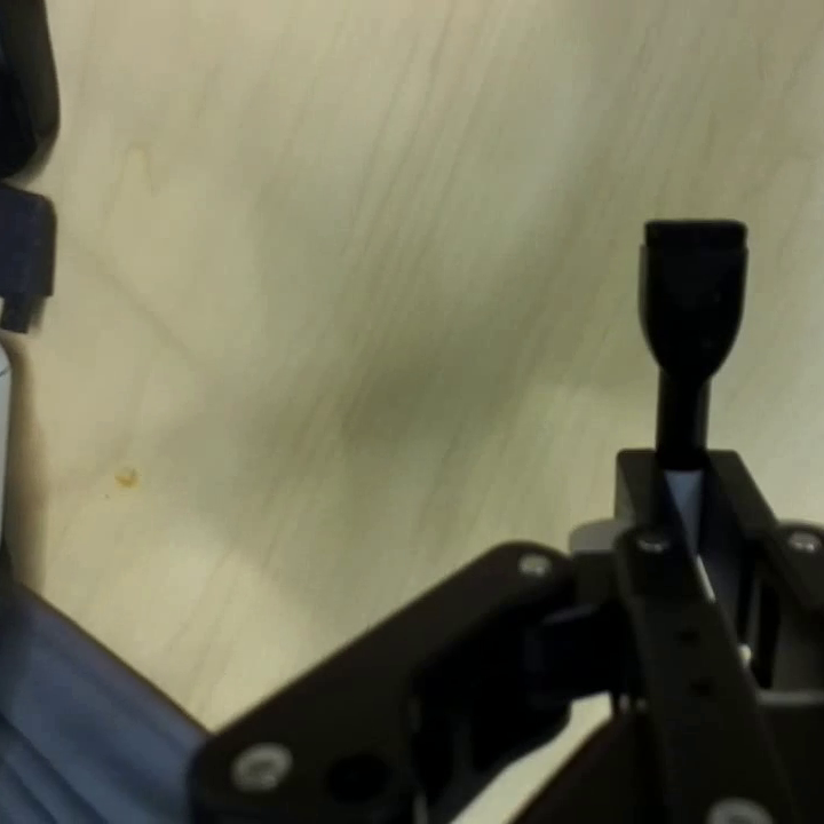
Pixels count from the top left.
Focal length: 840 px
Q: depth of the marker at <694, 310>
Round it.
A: 6 in.
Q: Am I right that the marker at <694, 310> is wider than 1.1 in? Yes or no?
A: No.
